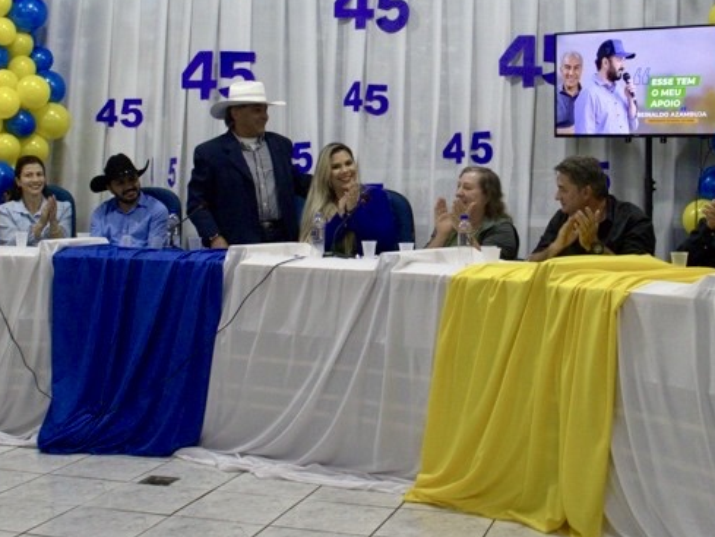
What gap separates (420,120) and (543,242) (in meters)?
1.61

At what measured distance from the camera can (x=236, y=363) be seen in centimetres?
396

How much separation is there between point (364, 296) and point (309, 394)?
1.31ft

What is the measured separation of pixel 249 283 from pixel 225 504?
77 centimetres

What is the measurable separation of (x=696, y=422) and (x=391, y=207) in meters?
2.42

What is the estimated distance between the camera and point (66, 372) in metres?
4.15

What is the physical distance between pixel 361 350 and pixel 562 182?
1.02m

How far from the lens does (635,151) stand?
17.9ft

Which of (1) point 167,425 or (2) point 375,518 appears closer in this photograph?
(2) point 375,518

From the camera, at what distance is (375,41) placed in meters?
5.96

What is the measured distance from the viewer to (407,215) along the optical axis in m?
5.06

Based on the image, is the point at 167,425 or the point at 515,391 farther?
the point at 167,425

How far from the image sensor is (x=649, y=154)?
16.7ft

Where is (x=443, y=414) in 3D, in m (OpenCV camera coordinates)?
(0.26, 0.44, 3.46)

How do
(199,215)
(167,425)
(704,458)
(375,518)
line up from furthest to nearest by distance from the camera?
1. (199,215)
2. (167,425)
3. (375,518)
4. (704,458)

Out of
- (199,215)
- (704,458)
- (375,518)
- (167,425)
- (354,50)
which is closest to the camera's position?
(704,458)

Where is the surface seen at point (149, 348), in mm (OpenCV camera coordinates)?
(-722, 279, 4052)

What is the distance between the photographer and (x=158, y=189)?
5.63 meters

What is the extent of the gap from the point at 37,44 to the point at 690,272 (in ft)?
14.7

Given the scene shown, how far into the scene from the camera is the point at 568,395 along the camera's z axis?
3122mm

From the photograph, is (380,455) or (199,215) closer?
(380,455)

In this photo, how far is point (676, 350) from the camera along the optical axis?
2882 mm

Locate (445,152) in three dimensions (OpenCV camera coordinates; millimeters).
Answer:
(445, -585, 5807)
